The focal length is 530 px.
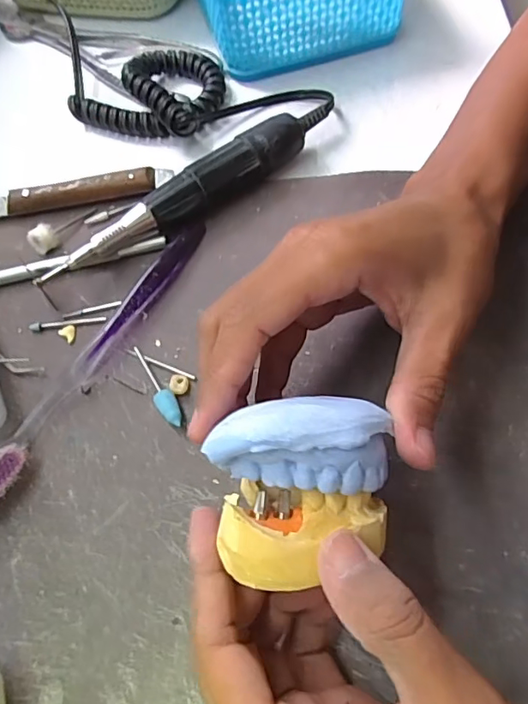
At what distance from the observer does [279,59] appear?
1.189ft

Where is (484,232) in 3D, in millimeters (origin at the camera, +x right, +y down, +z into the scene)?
(88, -48, 213)

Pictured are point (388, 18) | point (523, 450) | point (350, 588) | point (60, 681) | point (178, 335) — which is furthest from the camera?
point (388, 18)

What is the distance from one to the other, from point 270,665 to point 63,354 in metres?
0.180

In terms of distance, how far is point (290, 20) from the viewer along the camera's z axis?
0.342 m

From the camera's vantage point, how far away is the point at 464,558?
0.220 meters

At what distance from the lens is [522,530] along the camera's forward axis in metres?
0.223

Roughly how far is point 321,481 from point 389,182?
209mm

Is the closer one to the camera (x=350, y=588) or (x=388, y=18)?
(x=350, y=588)

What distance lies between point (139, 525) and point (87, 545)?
0.079ft

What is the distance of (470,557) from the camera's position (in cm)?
22.0

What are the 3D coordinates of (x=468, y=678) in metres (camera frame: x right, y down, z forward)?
(0.054, 0.086, 0.140)

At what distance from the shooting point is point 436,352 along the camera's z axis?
0.192 meters

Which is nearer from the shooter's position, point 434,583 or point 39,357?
point 434,583

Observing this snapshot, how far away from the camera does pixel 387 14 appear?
14.09 inches

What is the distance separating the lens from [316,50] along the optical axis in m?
0.365

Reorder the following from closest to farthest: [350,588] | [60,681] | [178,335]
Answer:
[350,588] → [60,681] → [178,335]

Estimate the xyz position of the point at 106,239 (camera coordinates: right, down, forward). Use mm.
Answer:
(-86, -61, 291)

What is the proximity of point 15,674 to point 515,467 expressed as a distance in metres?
0.227

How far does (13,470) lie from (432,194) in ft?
0.726

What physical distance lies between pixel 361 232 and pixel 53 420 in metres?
0.176

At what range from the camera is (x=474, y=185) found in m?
0.232

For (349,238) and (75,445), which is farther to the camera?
(75,445)
